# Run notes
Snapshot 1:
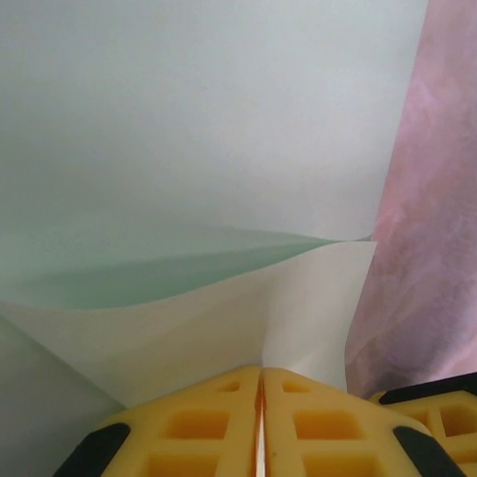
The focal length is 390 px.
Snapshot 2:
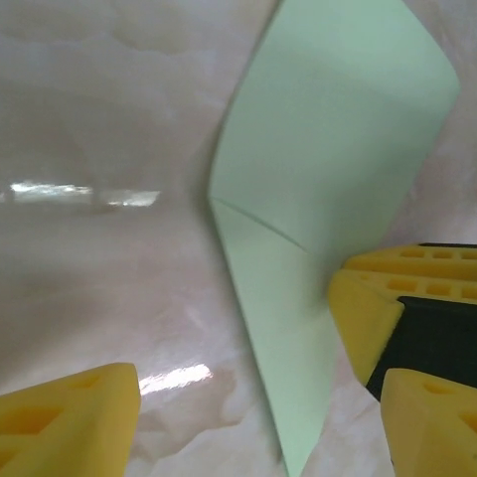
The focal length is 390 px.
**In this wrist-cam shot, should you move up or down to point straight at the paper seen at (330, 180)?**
Shift up, then it points at the paper seen at (330, 180).

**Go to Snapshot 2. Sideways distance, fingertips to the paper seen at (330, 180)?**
My estimate is 2.7 cm to the right.

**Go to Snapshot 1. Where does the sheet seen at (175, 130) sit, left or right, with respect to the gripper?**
Left, I think.

